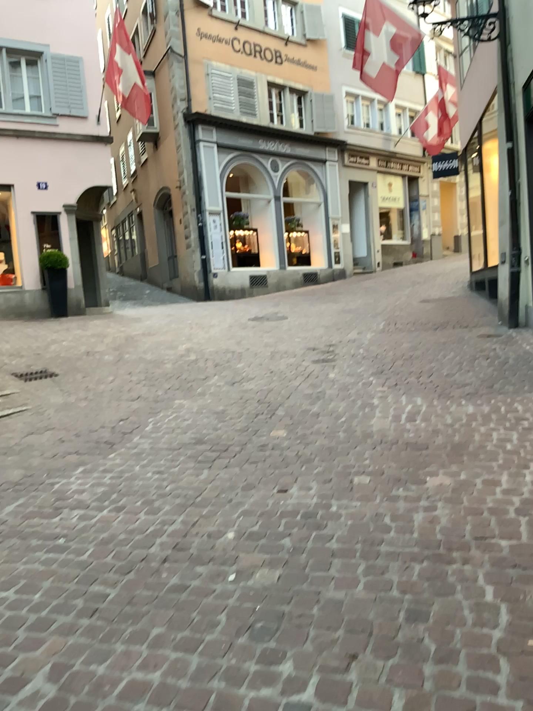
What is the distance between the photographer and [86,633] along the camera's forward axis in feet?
7.03

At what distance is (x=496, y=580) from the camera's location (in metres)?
2.19

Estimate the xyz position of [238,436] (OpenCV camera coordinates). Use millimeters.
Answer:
(-192, 637, 4273)

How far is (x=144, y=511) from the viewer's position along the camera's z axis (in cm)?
312

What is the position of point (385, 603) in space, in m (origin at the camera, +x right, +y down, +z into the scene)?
(0.43, 0.91, 2.12)

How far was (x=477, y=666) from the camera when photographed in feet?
5.83

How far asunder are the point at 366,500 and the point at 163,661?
4.49ft

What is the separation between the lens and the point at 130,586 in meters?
2.42

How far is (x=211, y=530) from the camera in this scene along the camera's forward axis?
283 cm

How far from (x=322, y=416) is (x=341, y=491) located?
147 cm

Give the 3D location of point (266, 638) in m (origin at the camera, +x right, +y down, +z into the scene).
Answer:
(0.00, 0.98, 2.00)

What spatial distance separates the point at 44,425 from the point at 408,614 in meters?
3.65

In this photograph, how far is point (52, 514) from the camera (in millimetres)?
3182

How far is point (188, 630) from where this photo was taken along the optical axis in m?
2.10

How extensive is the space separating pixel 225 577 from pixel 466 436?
2063mm

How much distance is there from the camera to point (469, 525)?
262 centimetres

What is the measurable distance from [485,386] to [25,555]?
378 centimetres
